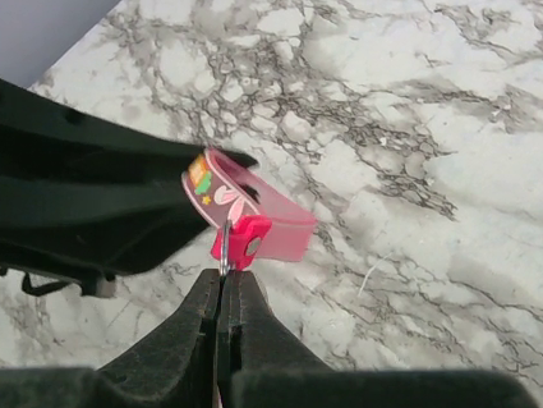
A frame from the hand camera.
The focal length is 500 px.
Say how far the surface at x=321, y=289 is from the surface at x=106, y=205. Tell me briefly.
About 21.1 cm apart.
Which is farther out, the surface at x=321, y=289 or the surface at x=64, y=345? Tell me briefly.
The surface at x=64, y=345 is farther.
Please report the distance between the lens and the surface at x=252, y=132. Tell me briefly.
47.7 cm from the camera.
closer to camera: the surface at x=262, y=124 or the surface at x=106, y=205? Tell me briefly.
Pretty sure it's the surface at x=106, y=205.
I need the actual distance from the surface at x=510, y=160 to the surface at x=252, y=132, not the on-screen one. Tell me briefly.
They're about 22.2 cm apart.
What's the range from the camera to the surface at x=441, y=340? Tell me briefly.
Looks like 32.8 cm.
depth from camera for the surface at x=510, y=160
Tell me briefly.
Depth: 37.2 cm.
